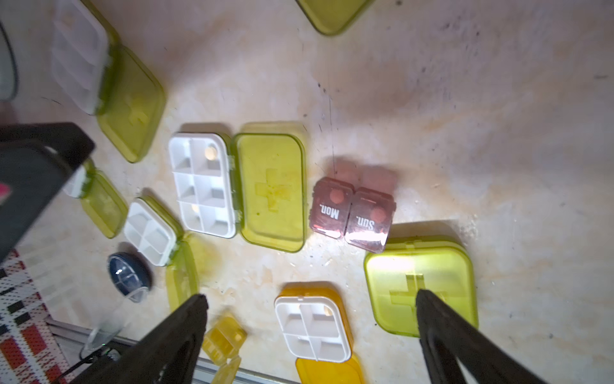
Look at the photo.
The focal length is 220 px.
Question: Relative to the closed green pillbox at x=420, y=282, which way is the open orange-yellow pillbox at x=312, y=329 in the photo: right or left?
Answer: left

Question: gripper needs to close in on the open orange-yellow pillbox at x=312, y=329 — up or down in the frame?
Answer: down

